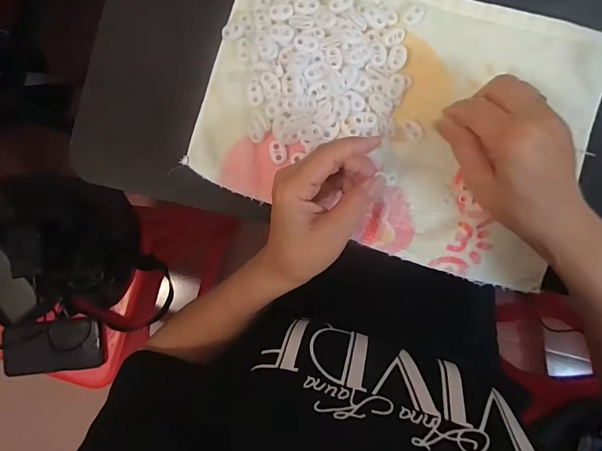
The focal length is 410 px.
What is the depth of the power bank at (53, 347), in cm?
66.1
